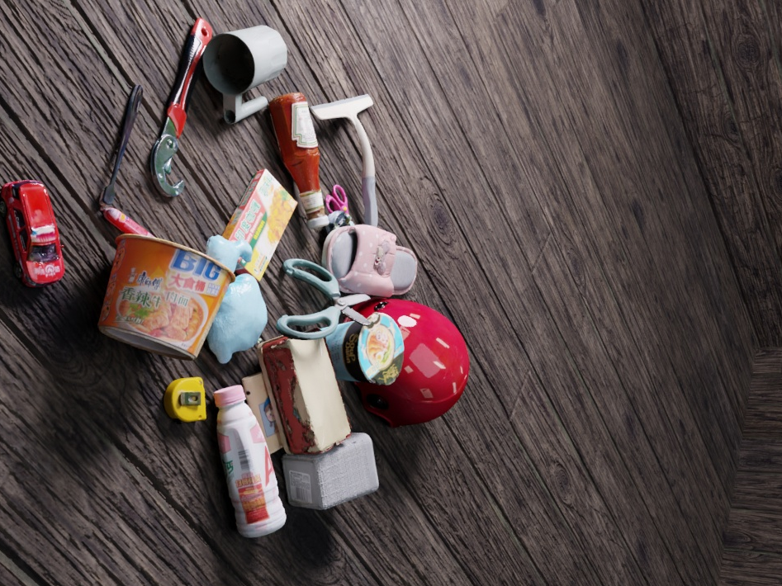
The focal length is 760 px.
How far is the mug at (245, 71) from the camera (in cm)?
108.5
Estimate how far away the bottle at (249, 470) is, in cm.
101.9
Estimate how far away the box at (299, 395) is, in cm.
107.6
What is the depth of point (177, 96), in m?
1.025
